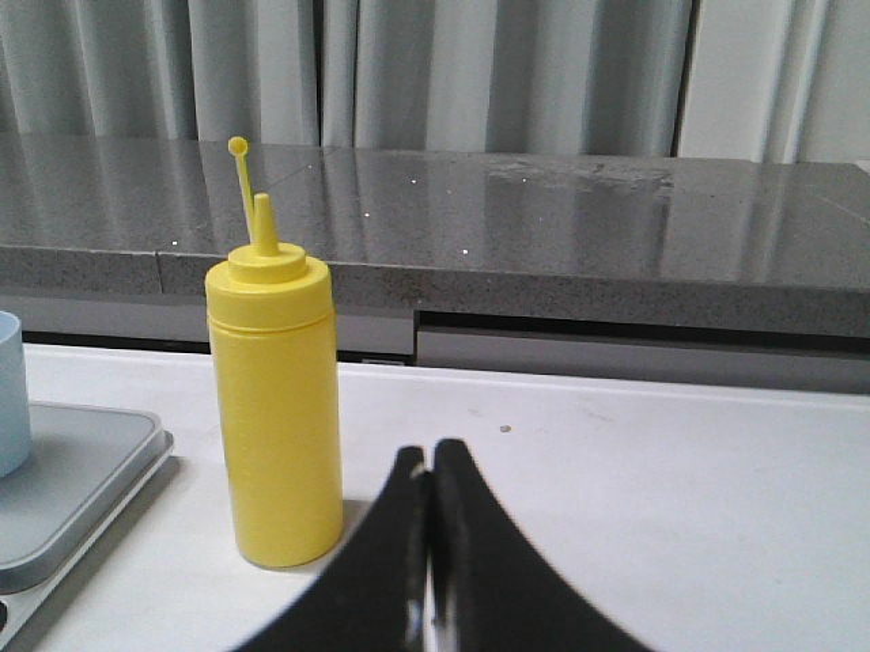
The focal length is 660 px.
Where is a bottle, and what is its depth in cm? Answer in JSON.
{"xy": [273, 409], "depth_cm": 32.1}
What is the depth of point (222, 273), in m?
0.32
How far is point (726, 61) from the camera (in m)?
1.01
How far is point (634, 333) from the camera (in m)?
0.58
